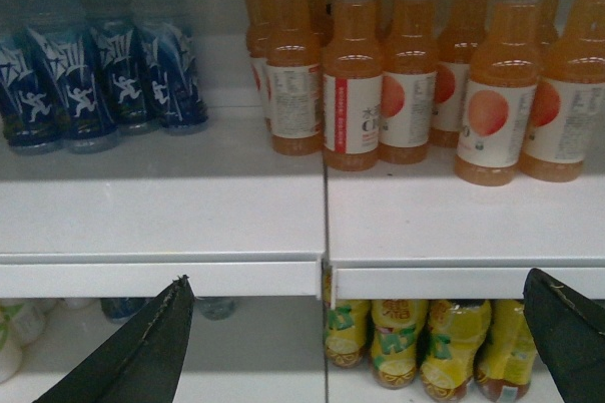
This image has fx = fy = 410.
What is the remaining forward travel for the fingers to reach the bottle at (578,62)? That'd be 313 mm.
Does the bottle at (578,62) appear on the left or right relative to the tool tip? I'd say right.
